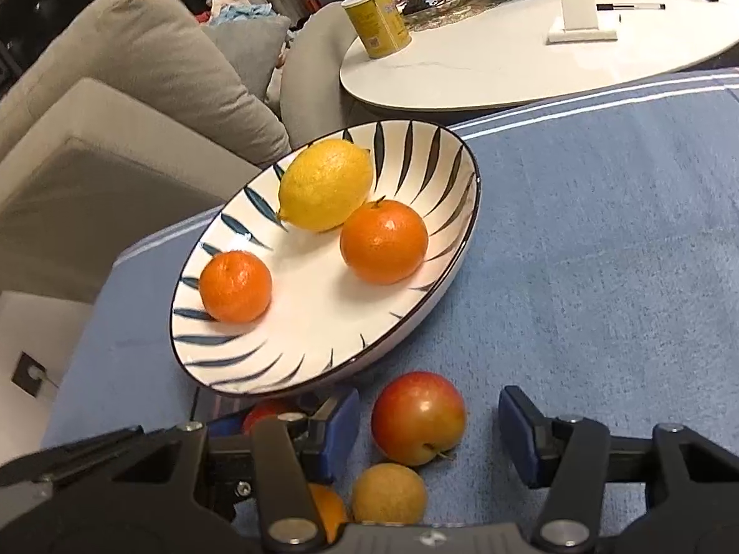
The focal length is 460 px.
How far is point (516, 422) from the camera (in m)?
0.11
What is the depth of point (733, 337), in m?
0.14
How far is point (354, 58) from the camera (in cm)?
78.9
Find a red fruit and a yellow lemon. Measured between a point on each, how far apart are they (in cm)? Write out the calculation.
Red fruit: pixel (419, 416), depth: about 13.2 cm
Yellow lemon: pixel (329, 180), depth: about 23.5 cm
Gap in the image plane: about 10.6 cm
Depth gap = 23.5 - 13.2 = 10.3 cm
Distance = sqrt(gap in the image plane^2 + depth gap^2) = sqrt(10.6^2 + 10.3^2) = 14.8 cm
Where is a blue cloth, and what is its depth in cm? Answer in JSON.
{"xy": [678, 253], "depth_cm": 17.5}
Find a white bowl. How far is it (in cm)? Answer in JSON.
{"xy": [325, 326], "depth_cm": 22.0}
